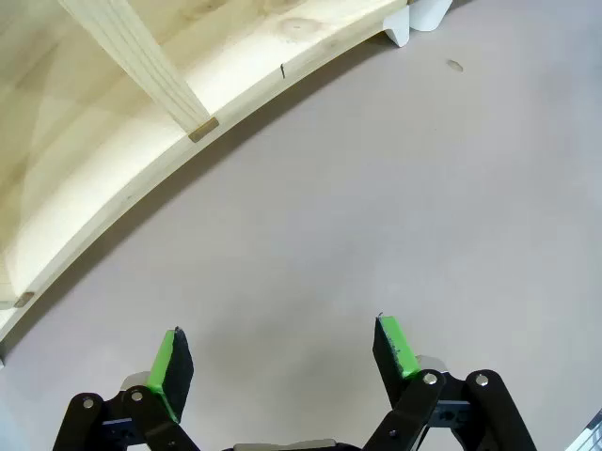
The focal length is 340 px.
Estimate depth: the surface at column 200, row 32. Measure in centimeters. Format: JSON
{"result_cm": 19.9}
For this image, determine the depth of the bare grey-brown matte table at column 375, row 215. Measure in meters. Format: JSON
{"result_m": 0.243}
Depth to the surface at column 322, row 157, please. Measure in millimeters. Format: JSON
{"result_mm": 251}
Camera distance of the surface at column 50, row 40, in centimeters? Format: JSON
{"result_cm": 21.1}
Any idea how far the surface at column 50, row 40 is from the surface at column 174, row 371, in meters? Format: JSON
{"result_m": 0.297}
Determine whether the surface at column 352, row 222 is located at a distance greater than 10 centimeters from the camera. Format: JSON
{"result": true}
